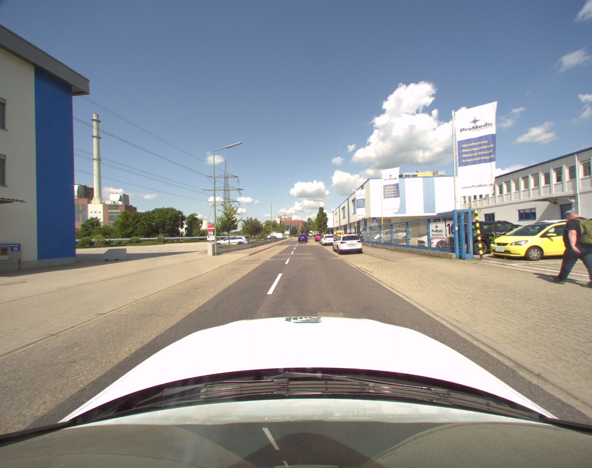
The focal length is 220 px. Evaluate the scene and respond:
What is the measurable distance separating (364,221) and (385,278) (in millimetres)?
37652

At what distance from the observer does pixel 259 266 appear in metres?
11.1

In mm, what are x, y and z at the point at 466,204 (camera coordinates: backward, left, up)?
(-36563, -27393, 4574)

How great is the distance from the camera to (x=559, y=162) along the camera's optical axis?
21597mm

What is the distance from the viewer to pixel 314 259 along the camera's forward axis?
13543 millimetres

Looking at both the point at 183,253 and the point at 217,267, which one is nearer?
the point at 217,267

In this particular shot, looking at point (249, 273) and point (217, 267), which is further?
point (217, 267)

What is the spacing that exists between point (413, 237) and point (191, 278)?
1254cm

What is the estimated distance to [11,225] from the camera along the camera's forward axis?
12124mm

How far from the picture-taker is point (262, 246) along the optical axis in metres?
31.4

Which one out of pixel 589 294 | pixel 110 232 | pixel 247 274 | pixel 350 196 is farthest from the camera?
pixel 110 232

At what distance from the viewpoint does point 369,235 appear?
75.0 feet

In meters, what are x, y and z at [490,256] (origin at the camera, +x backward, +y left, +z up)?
(-10.07, -8.64, -1.09)

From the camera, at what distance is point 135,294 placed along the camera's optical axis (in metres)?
6.33

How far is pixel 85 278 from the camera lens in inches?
354

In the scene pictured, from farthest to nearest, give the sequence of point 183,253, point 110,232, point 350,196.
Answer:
point 110,232, point 350,196, point 183,253

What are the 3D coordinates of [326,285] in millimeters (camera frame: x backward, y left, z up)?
(-6523, -766, -1538)

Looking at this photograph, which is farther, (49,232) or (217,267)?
(49,232)

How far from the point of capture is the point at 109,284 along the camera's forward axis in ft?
25.7

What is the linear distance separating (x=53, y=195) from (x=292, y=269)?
16.5 m

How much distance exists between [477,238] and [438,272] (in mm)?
5775

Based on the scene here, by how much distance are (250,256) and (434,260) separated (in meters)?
12.0

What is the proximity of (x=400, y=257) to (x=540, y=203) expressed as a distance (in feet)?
77.3
